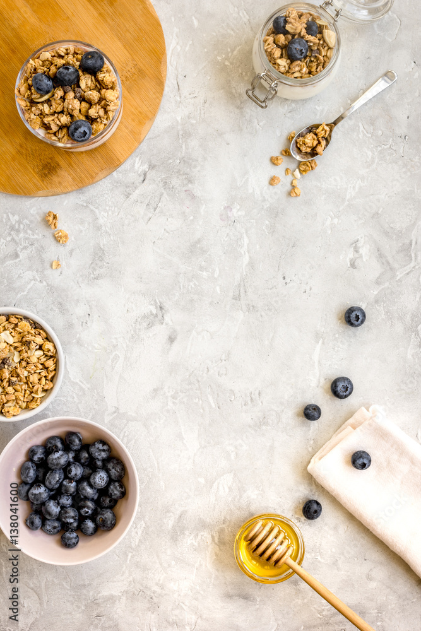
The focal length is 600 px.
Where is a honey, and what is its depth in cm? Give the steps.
Position in the image: (261, 565)
Endpoints: (242, 571), (297, 527)
Apparent span = √((297 - 242)² + (571 - 527)²) = 70 px
Actual span ≈ 6.4 cm
Distance = focal length · actual span / apparent span = 600 · 6.4 / 70 = 54.9 cm
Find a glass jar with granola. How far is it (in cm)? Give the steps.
Position in the image: (70, 96)
Endpoints: (37, 50), (101, 142)
Apparent span = √((101 - 37)² + (142 - 50)²) = 112 px
Actual span ≈ 9.4 cm
Distance = focal length · actual span / apparent span = 600 · 9.4 / 112 = 50.4 cm
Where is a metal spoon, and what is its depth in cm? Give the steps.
Position in the image: (348, 112)
Endpoints: (294, 156), (395, 72)
Apparent span = √((395 - 294)² + (156 - 72)²) = 131 px
Actual span ≈ 12.0 cm
Distance = focal length · actual span / apparent span = 600 · 12.0 / 131 = 55.0 cm
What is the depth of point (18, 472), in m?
0.53
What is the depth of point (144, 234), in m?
0.56
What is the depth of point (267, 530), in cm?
53.7
